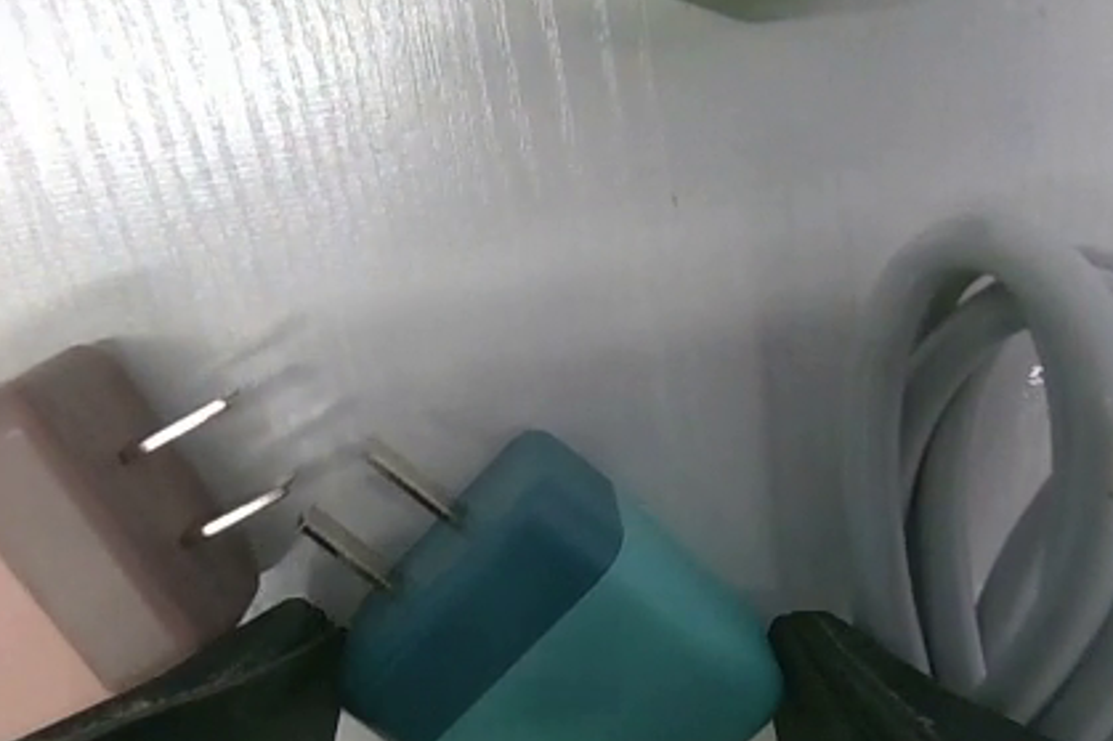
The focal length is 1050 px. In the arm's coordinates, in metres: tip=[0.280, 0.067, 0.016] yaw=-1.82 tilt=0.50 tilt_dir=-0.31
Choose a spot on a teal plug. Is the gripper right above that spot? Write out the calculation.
Teal plug: at (553, 657)
Spot straight below the gripper: (554, 626)
Offset right in the picture: about 0.000 m
Offset up in the picture: about 0.007 m, after correcting for the viewing angle (in raw pixels, the point is below the landing spot)
Picture right, in the arm's axes = (cos(yaw), sin(yaw)) = (cos(-1.82), sin(-1.82)) = (-0.247, -0.969)
Picture up, in the arm's axes = (-sin(yaw), cos(yaw)) = (0.969, -0.247)
Move = offset right * picture right + offset up * picture up = 0.000 * (-0.247, -0.969) + 0.007 * (0.969, -0.247) = (0.007, -0.002) m
Goal = tip + move = (0.280, 0.067) + (0.007, -0.002) = (0.287, 0.065) m
Length of the move = sqrt(0.007^2 + (-0.002)^2) = 0.007 m
Lined up (within 0.02 m)? 0.007 < 0.02, so yes
